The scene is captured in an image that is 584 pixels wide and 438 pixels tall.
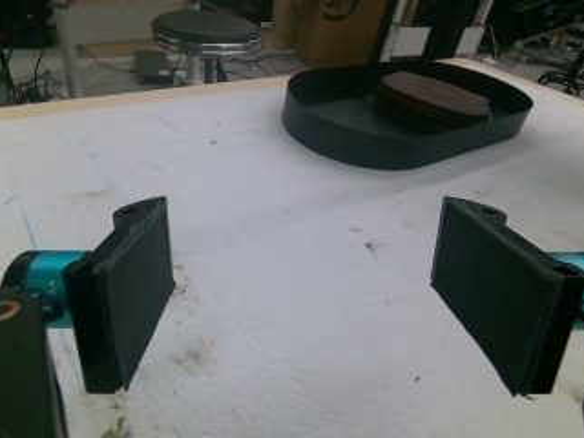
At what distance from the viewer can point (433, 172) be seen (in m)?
0.34

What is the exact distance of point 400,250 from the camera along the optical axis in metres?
0.25

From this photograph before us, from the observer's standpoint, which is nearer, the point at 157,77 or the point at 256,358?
the point at 256,358

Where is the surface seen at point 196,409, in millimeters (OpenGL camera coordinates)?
(-38, -75, -152)

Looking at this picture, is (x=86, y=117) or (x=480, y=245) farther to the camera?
(x=86, y=117)

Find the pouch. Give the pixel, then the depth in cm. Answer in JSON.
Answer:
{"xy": [433, 95], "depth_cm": 40.2}

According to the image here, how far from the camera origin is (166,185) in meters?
0.27

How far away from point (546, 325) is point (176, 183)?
0.24m

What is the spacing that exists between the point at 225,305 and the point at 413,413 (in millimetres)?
95

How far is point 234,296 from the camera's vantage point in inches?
7.86

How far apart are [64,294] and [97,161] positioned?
0.755 feet

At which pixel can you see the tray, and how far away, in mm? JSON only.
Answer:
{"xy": [338, 137], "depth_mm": 314}

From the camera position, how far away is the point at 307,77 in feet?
1.31

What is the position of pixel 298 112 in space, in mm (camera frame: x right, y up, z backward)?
(5, 89, -331)

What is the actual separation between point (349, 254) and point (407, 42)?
2263mm

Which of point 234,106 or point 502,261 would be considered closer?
point 502,261

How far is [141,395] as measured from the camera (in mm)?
153

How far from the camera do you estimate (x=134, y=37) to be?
1.64 meters

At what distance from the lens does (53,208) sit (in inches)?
9.03
